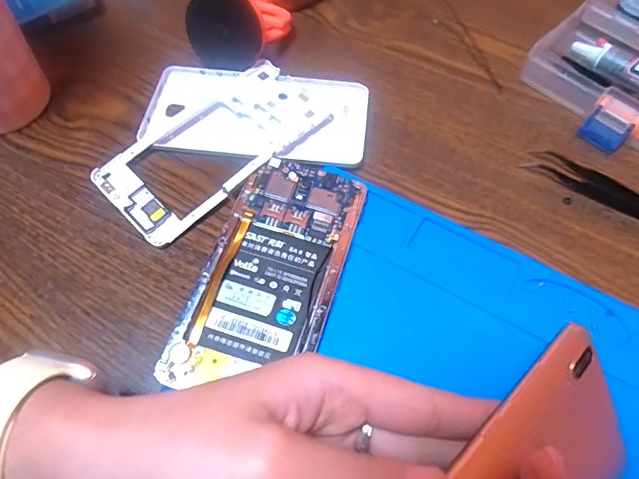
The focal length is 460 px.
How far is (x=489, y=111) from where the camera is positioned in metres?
0.320

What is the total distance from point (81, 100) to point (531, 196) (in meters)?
0.303

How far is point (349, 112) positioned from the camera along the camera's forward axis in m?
0.312

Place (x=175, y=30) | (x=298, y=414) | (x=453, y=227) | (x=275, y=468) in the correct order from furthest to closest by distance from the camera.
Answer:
1. (x=175, y=30)
2. (x=453, y=227)
3. (x=298, y=414)
4. (x=275, y=468)

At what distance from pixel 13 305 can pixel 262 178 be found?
14.8cm

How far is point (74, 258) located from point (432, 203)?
210 millimetres

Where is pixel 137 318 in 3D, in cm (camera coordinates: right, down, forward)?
(-9.6, 4.2, 24.2)

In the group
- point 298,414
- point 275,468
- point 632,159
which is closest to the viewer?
point 275,468

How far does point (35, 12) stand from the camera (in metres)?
0.335

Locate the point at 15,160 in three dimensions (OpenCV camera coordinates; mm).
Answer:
(-190, -50, 289)

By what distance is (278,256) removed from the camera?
0.831 ft

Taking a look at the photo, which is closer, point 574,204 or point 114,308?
point 114,308

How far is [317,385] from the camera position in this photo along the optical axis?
150 millimetres

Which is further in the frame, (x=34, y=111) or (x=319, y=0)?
(x=319, y=0)

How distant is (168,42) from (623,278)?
0.341m

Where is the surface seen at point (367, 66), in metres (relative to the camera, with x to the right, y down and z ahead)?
(0.035, -0.127, 0.339)

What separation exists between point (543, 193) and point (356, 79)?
0.489 feet

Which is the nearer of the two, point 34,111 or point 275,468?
point 275,468

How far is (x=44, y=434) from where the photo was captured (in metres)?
0.141

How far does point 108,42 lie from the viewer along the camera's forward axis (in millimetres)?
339

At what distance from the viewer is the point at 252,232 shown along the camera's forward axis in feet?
0.848

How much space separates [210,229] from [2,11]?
0.545 ft

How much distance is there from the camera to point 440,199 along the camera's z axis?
0.932ft
